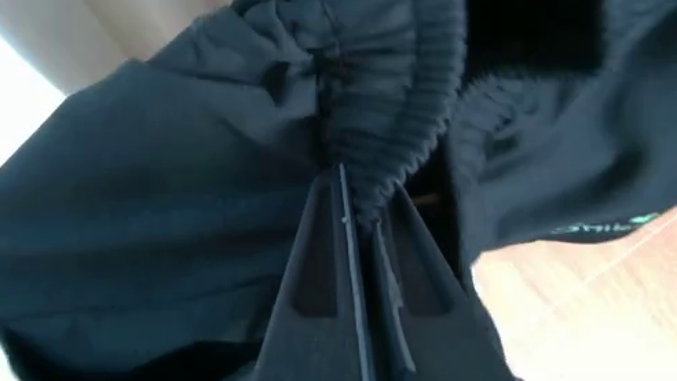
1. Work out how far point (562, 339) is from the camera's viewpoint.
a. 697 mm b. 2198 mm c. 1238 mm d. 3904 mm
c.
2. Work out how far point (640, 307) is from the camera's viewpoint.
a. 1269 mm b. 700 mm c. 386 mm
a.
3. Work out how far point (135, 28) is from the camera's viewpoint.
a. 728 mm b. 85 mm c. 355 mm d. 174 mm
a.
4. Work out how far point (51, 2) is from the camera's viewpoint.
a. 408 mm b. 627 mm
b.
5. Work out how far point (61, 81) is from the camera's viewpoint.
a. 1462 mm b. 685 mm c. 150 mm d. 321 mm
b.
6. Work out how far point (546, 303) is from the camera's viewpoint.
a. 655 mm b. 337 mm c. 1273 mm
c.
